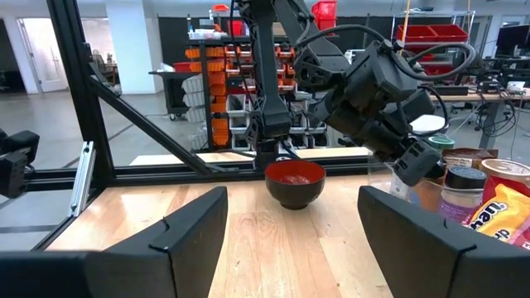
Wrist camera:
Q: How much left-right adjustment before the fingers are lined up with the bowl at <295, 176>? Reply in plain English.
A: Taken left-right from the claw, the bowl at <295, 176> is located 4.6 centimeters right.
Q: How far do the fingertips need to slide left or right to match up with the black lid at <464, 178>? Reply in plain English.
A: The horizontal offset in the image from the tool tip to the black lid at <464, 178> is 25.4 centimeters right.
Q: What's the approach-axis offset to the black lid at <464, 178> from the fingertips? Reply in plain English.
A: Along the gripper's pointing direction, the black lid at <464, 178> lies ahead of the fingertips by 22.3 centimeters.
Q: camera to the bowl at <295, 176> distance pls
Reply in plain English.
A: As far as I can tell, the bowl at <295, 176> is 54.1 centimeters from the camera.
